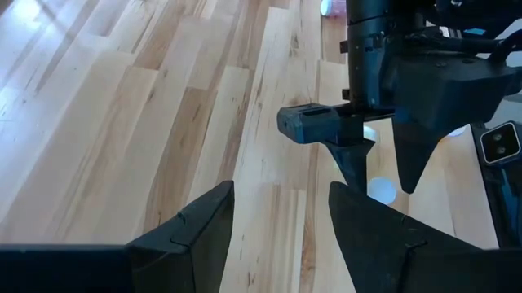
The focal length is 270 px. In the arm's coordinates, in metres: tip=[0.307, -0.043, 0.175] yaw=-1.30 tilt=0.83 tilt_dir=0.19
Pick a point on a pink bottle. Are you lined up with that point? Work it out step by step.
Pink bottle: pixel (334, 12)
Spot straight below the gripper: (258, 248)
Gap right in the image ≈ 0.123 m
Gap up in the image ≈ 0.367 m
Image right, in the arm's axes = (cos(yaw), sin(yaw)) = (cos(-1.30), sin(-1.30)) = (0.267, -0.964)
Image up, in the arm's axes = (-sin(yaw), cos(yaw)) = (0.964, 0.267)
Move = gap right * image right + gap up * image up = 0.123 * (0.267, -0.964) + 0.367 * (0.964, 0.267) = (0.387, -0.021) m
Target = tip + move = (0.307, -0.043) + (0.387, -0.021) = (0.694, -0.064) m
Length of the move = sqrt(0.387^2 + (-0.021)^2) = 0.388 m
Lined up (within 0.02 m)? 0.388 >= 0.02, so no
